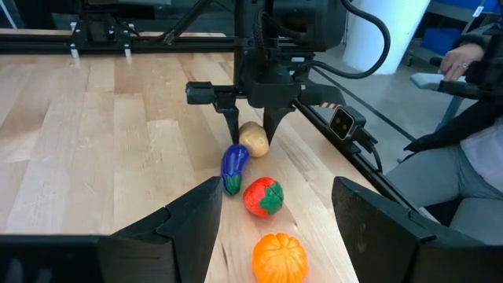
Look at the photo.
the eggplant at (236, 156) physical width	28 millimeters
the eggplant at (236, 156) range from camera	326 millimeters
